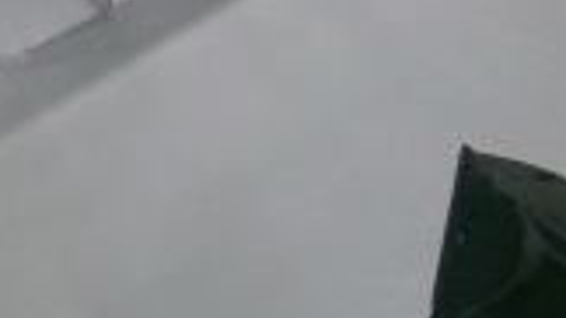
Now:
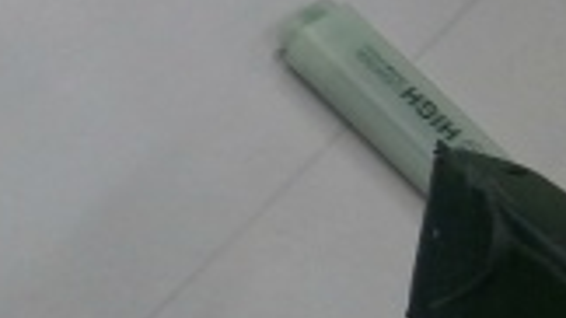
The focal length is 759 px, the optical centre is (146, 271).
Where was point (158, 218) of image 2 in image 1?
hidden
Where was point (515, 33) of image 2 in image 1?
out of view
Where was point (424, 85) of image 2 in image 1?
out of view
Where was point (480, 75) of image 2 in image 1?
out of view
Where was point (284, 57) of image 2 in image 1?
out of view
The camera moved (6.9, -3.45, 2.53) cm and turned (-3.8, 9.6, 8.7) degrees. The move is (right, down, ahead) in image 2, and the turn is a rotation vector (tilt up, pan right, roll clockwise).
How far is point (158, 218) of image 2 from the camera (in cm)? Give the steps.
In image 1: hidden, so can't triangulate
Depth by eye ≈ 20.0 cm
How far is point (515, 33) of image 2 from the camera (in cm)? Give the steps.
In image 1: out of view, so can't triangulate
Depth by eye ≈ 23.7 cm
